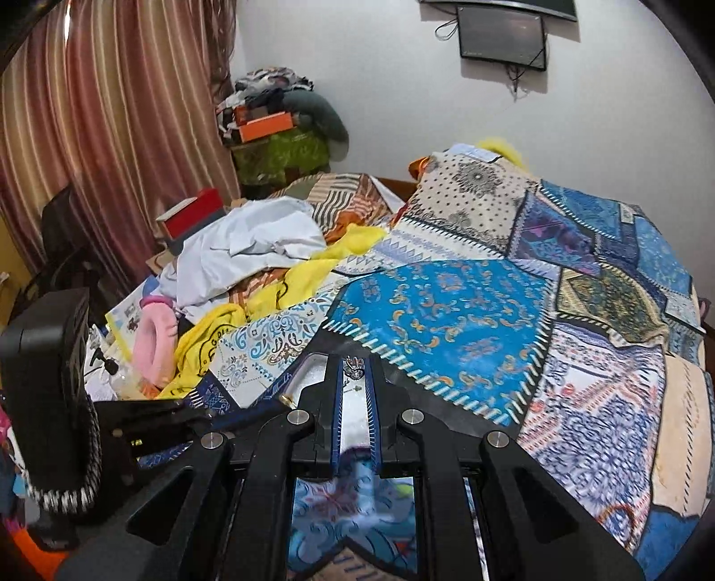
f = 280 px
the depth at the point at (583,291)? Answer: Roughly 0.292 m from the viewpoint.
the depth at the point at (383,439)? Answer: Roughly 0.071 m from the viewpoint.
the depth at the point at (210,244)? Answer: Roughly 0.692 m from the viewpoint.
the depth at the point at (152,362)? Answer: Roughly 0.501 m from the viewpoint.
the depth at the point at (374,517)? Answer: Roughly 0.148 m from the viewpoint.
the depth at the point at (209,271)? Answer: Roughly 0.623 m from the viewpoint.
